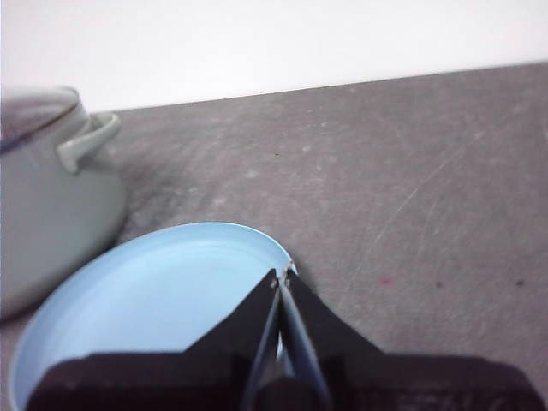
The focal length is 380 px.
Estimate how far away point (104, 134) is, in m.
0.326
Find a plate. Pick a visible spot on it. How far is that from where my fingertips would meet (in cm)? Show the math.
Where the fingertips would meet: at (280, 278), depth ~ 13.4 cm
Plate: at (152, 294), depth ~ 32.0 cm
Forward = object depth - fingertip depth = 32.0 - 13.4 = 18.6 cm
Right of the fingertips ~ -10.6 cm
Down from the fingertips ~ 4.9 cm
Distance = sqrt(forward**2 + right**2 + down**2) = sqrt(18.6**2 + (-10.6)**2 + 4.9**2) = 22.0 cm
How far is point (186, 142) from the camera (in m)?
0.615
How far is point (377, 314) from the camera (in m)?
0.267
